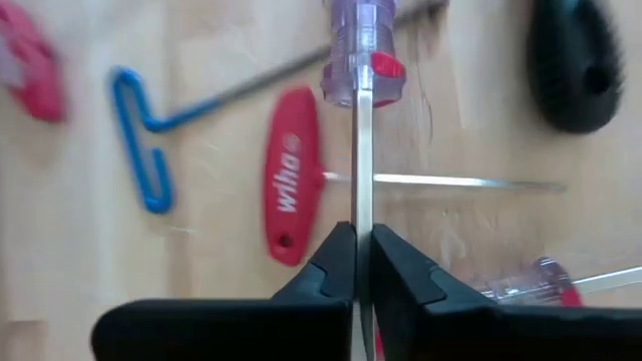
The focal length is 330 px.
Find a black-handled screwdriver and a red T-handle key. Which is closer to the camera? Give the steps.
Black-handled screwdriver: pixel (576, 60), depth ≈ 11.6 cm
Red T-handle key: pixel (289, 172), depth ≈ 14.0 cm
Comparison: 11.6 < 14.0
Answer: black-handled screwdriver
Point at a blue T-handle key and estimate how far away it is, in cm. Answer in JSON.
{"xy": [133, 138], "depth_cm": 16.9}
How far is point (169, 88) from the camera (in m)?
0.170
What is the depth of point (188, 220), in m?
0.163
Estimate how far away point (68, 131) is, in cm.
17.9
